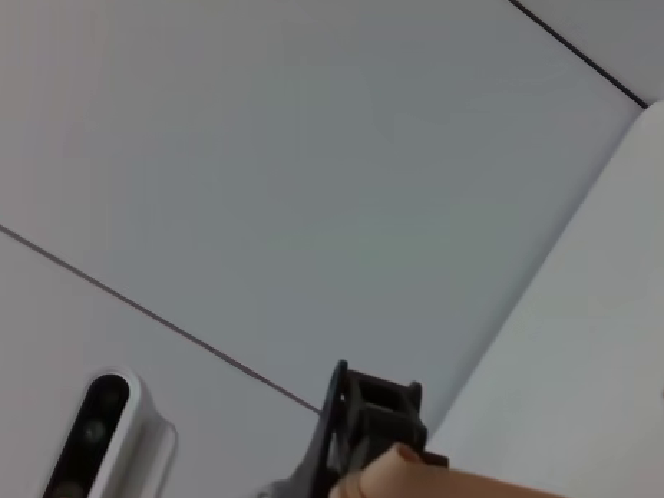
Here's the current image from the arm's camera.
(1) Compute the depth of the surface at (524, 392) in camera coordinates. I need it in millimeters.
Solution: 699 millimeters
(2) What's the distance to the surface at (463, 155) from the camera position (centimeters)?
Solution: 78 centimeters
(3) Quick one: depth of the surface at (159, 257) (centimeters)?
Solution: 73 centimeters
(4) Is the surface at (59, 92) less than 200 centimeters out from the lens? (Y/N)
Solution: Y
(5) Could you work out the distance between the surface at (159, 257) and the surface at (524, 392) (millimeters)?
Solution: 318 millimeters
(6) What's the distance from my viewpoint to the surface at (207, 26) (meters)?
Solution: 0.71 meters
